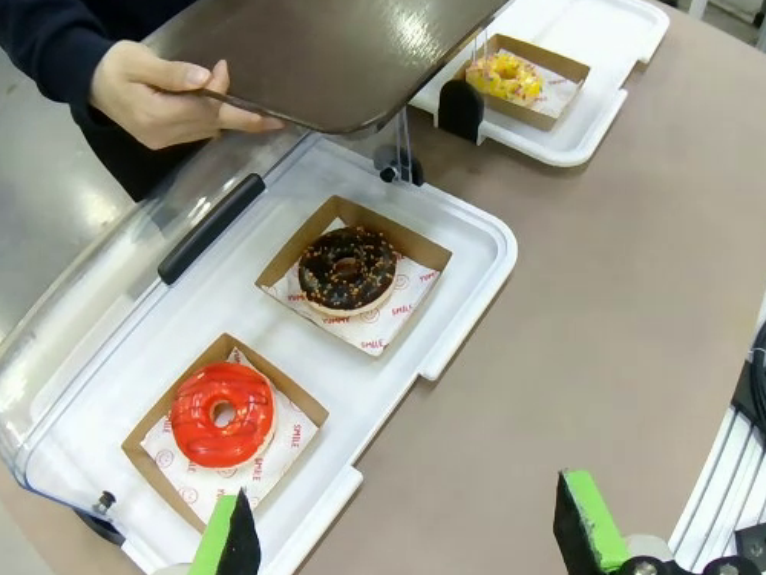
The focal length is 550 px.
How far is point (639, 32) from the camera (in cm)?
72.6
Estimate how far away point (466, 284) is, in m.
0.52
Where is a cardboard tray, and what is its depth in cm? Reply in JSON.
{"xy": [219, 348], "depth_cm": 48.4}
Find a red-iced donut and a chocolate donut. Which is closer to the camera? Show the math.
Red-iced donut: at (219, 385), depth ≈ 45.4 cm
Chocolate donut: at (346, 270), depth ≈ 51.7 cm
Depths: 45.4 < 51.7
Answer: red-iced donut
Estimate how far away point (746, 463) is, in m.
0.58
